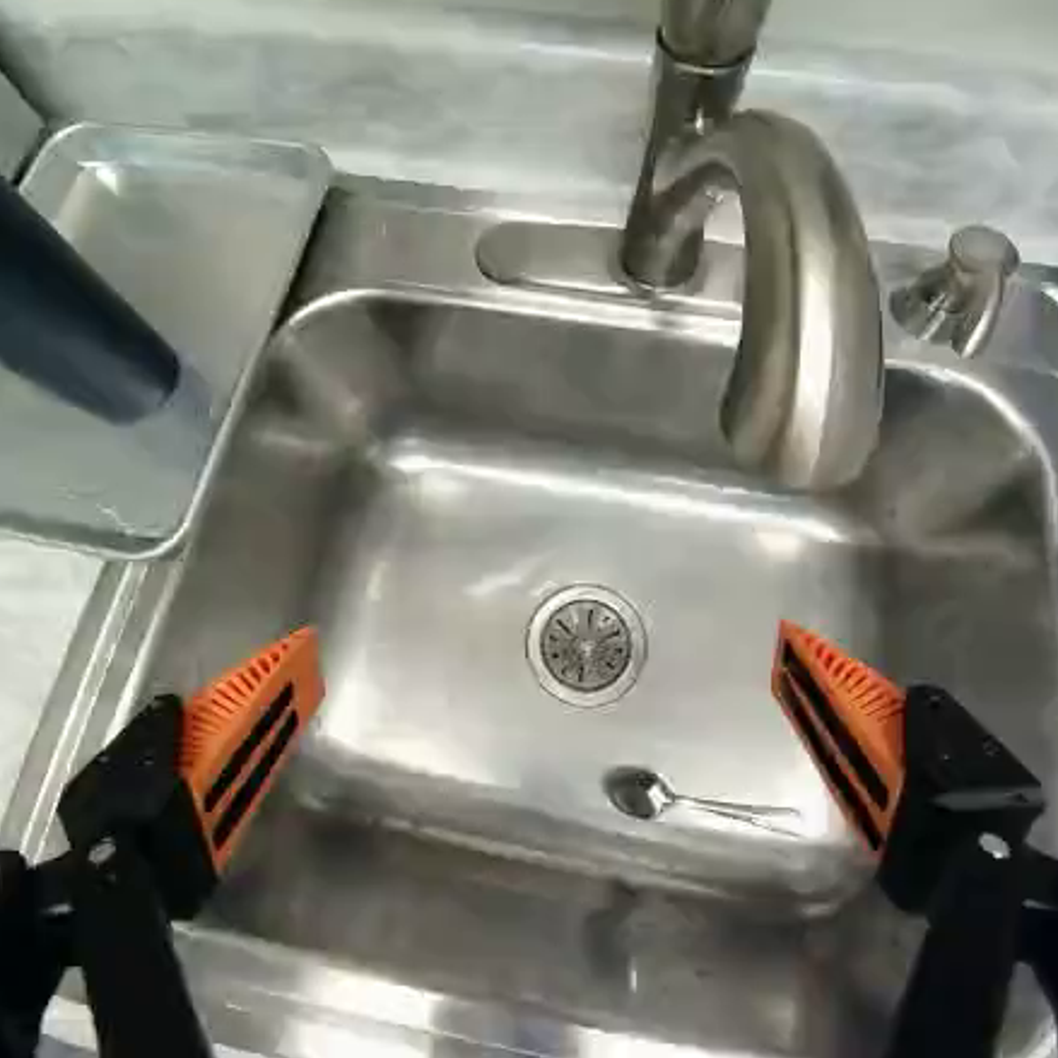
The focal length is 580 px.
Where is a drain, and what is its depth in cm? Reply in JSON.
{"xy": [589, 649], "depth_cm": 54.7}
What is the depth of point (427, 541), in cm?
56.9
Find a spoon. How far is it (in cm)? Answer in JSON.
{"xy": [642, 794], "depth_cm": 50.2}
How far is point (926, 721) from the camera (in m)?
0.12
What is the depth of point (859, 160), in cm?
39.2
